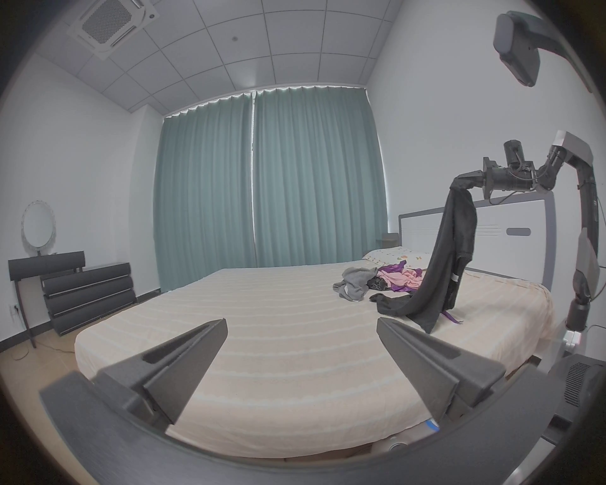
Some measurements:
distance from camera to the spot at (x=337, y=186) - 193.6 centimetres
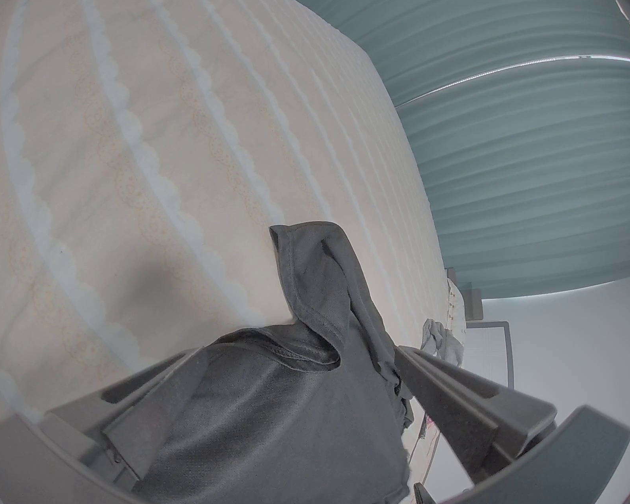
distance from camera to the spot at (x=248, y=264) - 15.5 centimetres
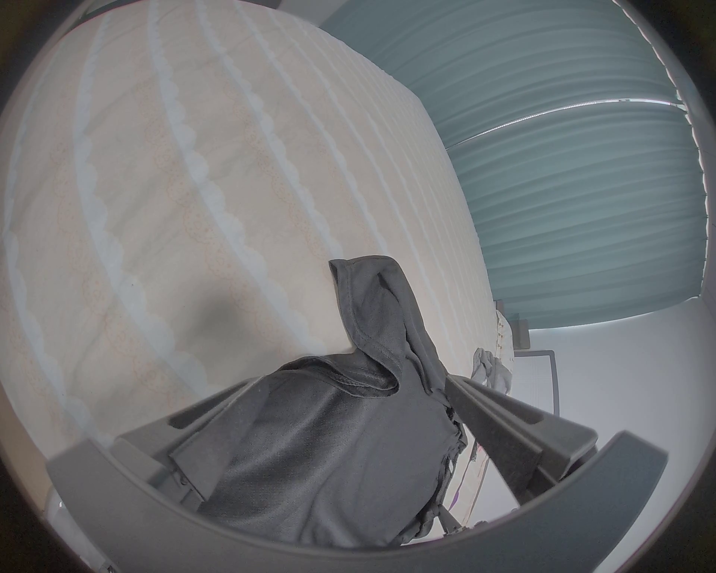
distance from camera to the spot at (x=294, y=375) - 12.7 centimetres
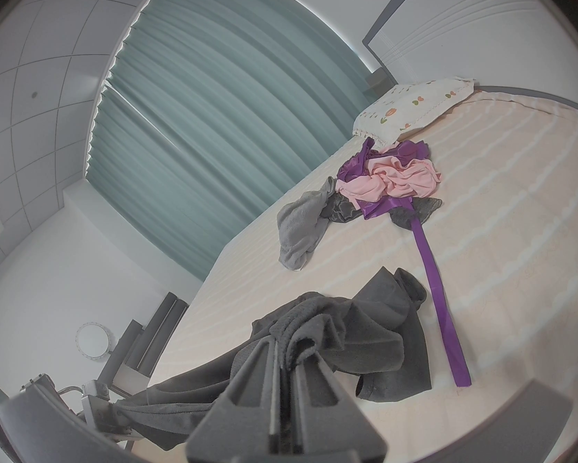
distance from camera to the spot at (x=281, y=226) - 55.8 centimetres
